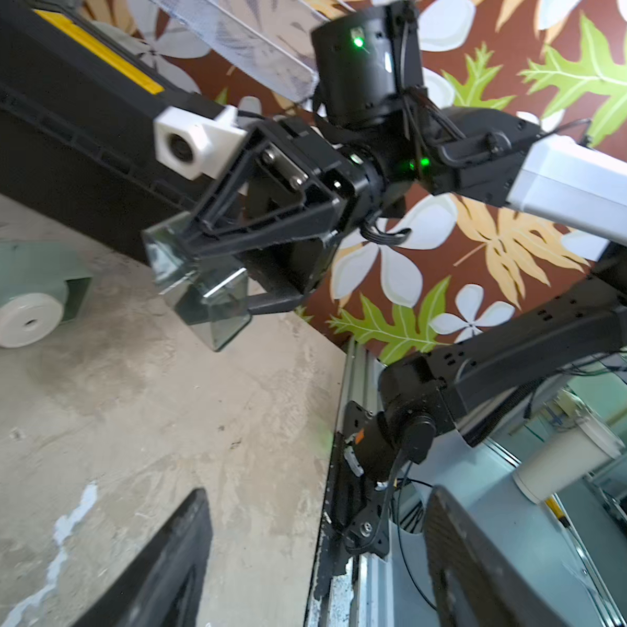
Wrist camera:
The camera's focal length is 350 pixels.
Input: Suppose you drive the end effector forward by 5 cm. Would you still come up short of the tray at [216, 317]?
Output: Yep
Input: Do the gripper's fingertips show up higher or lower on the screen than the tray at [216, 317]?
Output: Lower
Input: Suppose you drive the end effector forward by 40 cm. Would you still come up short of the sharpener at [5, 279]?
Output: Nope
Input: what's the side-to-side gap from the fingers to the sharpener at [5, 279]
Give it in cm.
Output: Left by 23.8 cm
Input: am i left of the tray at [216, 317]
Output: Nope
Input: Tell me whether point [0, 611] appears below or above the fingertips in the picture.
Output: Below
